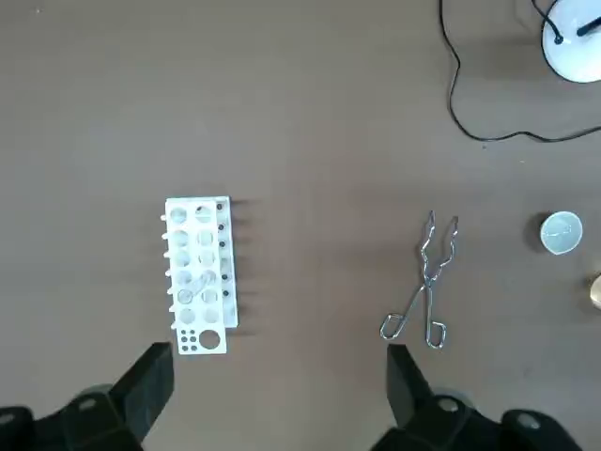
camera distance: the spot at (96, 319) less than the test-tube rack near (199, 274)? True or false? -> False.
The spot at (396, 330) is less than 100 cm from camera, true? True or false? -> True.
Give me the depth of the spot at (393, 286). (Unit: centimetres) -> Somewhere near 60.8 cm.
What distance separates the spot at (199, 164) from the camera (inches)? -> I'd estimate 22.8 in.
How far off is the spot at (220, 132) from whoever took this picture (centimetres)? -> It's roughly 57.0 cm from the lens.
